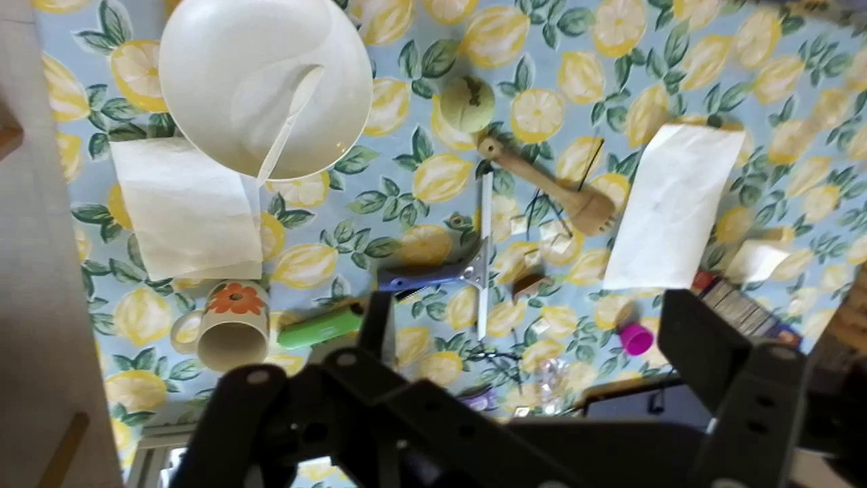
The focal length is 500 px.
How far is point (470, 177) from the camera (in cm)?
68.3
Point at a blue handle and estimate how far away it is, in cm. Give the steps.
Position in the image: (402, 278)
Edges: (377, 281), (460, 273)
Span in pixels = sqrt((460 - 377)^2 + (281 - 273)^2) = 83 px
Physical span: about 11.9 cm
Depth = focal length * physical span / span in pixels = 500 * 11.9 / 83 = 71.7 cm
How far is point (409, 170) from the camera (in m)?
0.66
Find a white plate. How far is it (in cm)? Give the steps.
Position in the image: (239, 46)
Edges: (162, 89), (371, 89)
Span in pixels = 371 - 162 = 209 px
Physical span: about 21.7 cm
Depth = focal length * physical span / span in pixels = 500 * 21.7 / 209 = 51.9 cm
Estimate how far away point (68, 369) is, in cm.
146.3
